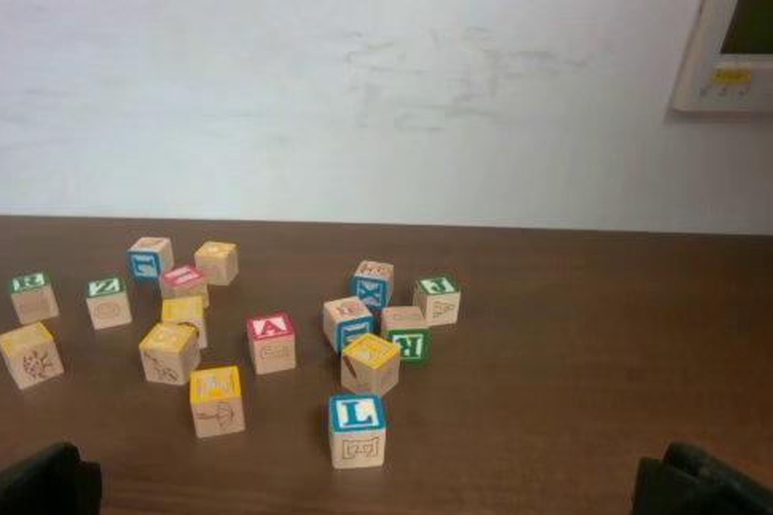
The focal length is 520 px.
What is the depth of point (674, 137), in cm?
56.8
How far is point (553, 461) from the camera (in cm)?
31.2
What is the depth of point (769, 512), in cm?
6.5
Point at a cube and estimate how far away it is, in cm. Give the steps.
Location: (354, 412)
Edges: (356, 396), (358, 466)
Size in pixels = √((358 − 356)² + (466 − 396)²) = 70 px
Physical size ≈ 4.1 cm
Distance = focal length × physical size / size in pixels = 520 × 4.1 / 70 = 30.5 cm
